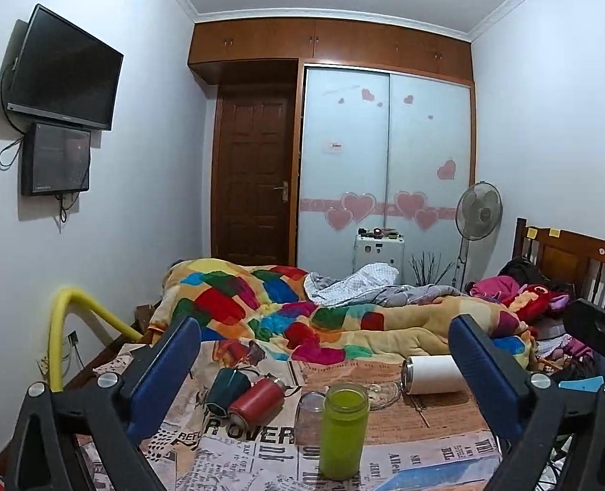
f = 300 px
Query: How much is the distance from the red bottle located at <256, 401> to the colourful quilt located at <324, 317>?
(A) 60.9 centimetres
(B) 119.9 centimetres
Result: (A)
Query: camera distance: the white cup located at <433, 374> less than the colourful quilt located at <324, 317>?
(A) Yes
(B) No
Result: (A)
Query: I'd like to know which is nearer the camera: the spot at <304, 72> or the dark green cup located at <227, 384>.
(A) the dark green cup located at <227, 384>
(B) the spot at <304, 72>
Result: (A)
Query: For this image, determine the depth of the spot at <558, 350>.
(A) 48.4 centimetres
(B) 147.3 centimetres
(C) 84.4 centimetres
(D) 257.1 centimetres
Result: (C)
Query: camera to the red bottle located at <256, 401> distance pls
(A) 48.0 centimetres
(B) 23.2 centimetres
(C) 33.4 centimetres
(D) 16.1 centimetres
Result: (A)
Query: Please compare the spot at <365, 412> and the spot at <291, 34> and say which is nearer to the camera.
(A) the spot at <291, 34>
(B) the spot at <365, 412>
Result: (B)
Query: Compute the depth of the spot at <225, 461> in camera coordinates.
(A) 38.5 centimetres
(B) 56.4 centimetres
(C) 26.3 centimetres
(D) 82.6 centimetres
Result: (A)
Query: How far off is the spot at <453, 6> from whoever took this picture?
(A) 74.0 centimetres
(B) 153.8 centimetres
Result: (B)
